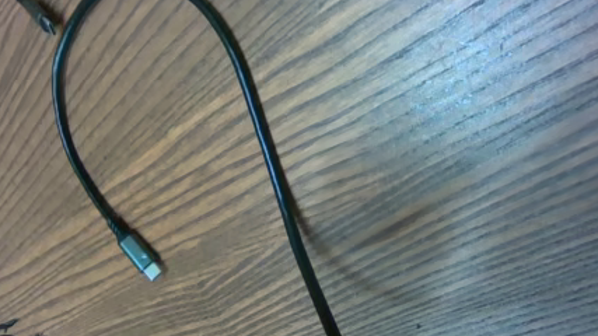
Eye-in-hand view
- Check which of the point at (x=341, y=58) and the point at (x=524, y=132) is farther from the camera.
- The more distant is the point at (x=341, y=58).
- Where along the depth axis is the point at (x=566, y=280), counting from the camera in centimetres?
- 15.5 cm.
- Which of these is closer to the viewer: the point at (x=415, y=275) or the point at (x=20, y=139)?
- The point at (x=415, y=275) is closest.
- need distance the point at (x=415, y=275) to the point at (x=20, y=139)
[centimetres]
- That's roughly 25.3 cm.
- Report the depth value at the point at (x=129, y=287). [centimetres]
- That's 25.2 cm.
